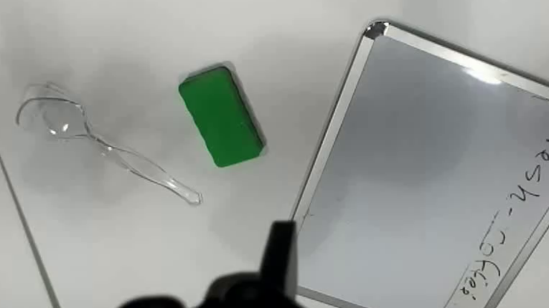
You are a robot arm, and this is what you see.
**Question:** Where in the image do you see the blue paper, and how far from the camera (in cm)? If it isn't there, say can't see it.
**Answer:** can't see it

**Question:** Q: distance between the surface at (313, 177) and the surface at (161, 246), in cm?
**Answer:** 22.1 cm

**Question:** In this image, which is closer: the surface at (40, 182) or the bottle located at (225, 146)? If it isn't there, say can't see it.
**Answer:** can't see it

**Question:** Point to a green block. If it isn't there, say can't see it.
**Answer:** (222, 119)

